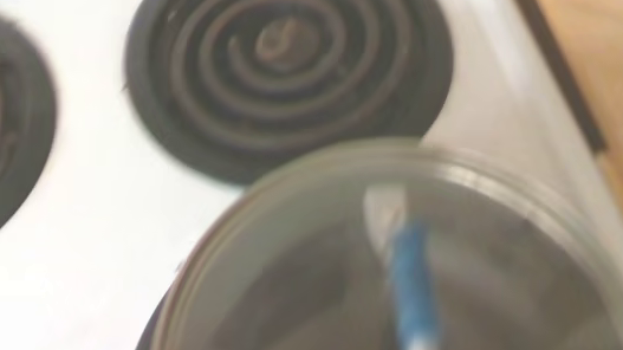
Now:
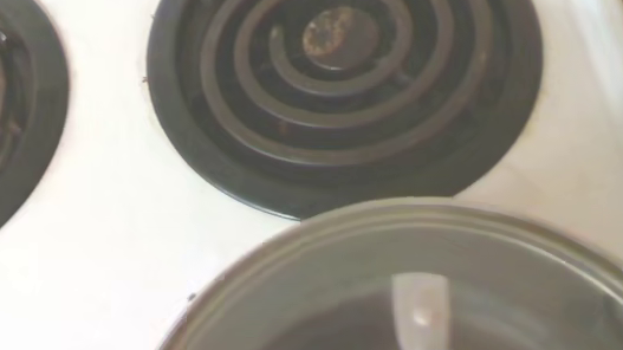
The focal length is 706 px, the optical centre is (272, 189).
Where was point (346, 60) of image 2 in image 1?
[294, 61]
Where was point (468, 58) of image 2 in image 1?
[394, 53]
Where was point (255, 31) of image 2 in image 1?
[216, 42]
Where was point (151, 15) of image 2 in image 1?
[124, 35]
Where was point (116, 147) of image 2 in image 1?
[103, 146]
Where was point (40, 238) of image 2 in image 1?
[44, 227]
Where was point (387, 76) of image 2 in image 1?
[328, 71]
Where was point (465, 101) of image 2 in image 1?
[393, 86]
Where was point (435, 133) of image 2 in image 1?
[372, 113]
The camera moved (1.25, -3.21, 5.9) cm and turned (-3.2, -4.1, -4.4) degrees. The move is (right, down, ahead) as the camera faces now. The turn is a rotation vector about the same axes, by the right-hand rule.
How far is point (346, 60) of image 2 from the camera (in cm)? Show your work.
Same point in image 1: (294, 61)
Lens distortion: small
Without the rotation = (294, 61) rotated by (3.2, 4.1, 4.4) degrees = (357, 23)
Disparity in y = 23 − 60 = -37 px
Pixels from centre = 23 − 189 = -166 px
Depth = (focal length × move down − pixels from centre × move ahead) / disparity = (706 × (-3.21) − (-166) × 5.9) / (-37) = (-2266.26 − (-979.4)) / (-37) = -1286.86 / (-37) = 34.8 cm
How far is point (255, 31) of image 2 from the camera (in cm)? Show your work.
Same point in image 1: (216, 42)
Lens distortion: small
Without the rotation = (216, 42) rotated by (3.2, 4.1, 4.4) degrees = (279, -1)
Disparity in y = -1 − 31 = -32 px
Pixels from centre = -1 − 189 = -190 px
Depth = (focal length × move down − pixels from centre × move ahead) / disparity = (706 × (-3.21) − (-190) × 5.9) / (-32) = (-2266.26 − (-1121)) / (-32) = -1145.26 / (-32) = 35.8 cm
